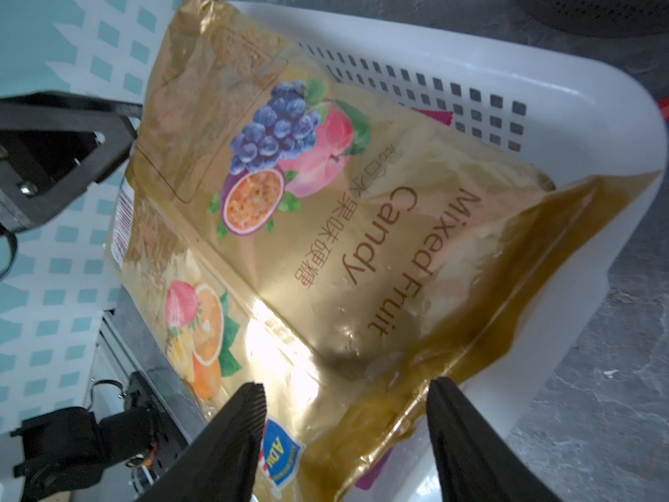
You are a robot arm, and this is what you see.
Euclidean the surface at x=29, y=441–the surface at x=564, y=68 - 57 cm
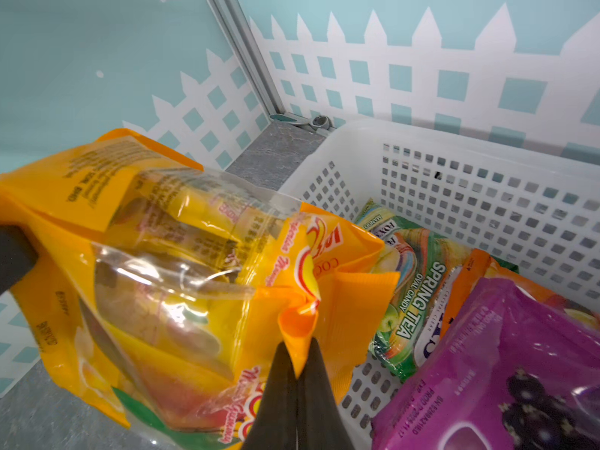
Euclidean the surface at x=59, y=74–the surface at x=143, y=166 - 38 cm
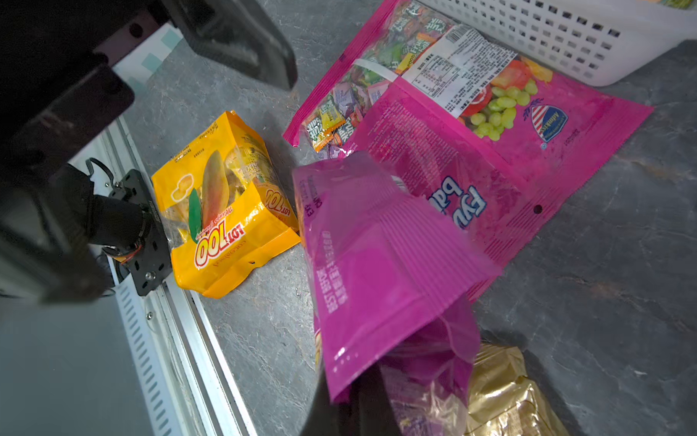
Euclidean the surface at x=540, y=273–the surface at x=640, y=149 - 13 cm
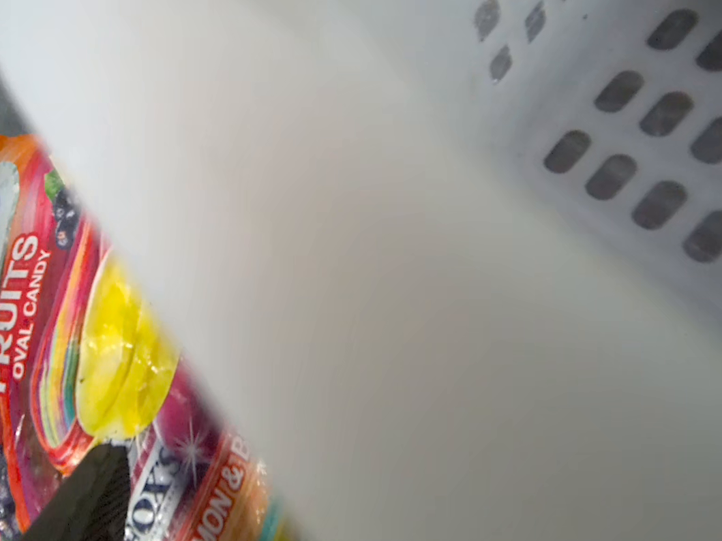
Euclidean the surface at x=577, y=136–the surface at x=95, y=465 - 12 cm
